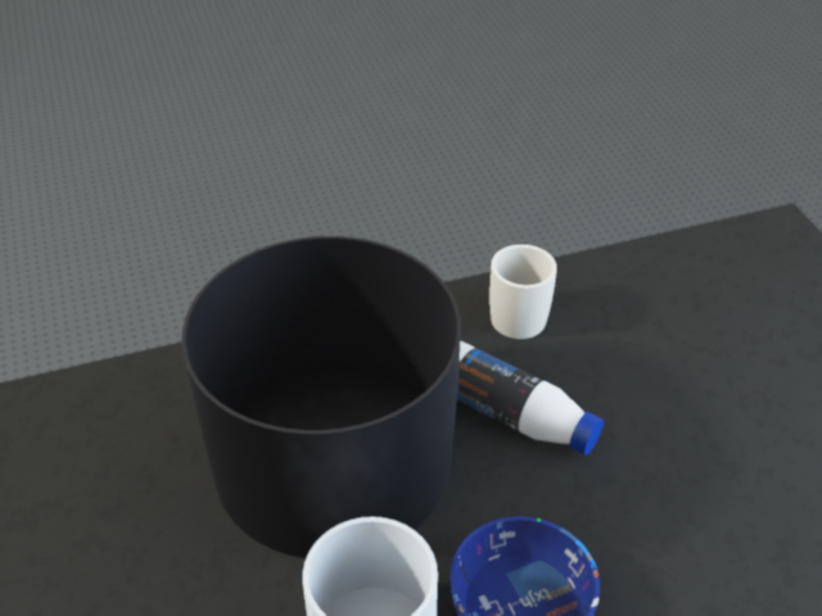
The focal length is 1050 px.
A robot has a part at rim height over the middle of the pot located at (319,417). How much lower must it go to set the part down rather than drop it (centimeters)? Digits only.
13.9

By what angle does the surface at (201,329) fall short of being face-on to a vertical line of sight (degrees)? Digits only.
89

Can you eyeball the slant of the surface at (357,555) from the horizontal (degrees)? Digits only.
90

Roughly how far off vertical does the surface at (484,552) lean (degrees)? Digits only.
23

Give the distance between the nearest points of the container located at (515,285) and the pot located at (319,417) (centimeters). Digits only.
9.7

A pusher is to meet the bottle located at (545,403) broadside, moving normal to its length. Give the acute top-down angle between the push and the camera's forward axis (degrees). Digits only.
35

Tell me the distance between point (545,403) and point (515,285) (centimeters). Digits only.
11.2

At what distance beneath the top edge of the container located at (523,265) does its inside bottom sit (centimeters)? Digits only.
5.8

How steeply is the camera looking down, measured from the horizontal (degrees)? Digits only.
44

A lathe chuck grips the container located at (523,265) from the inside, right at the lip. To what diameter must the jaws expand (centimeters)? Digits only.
4.8

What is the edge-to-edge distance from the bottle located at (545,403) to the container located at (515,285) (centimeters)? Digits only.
5.0

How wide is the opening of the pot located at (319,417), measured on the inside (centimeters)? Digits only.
18.2

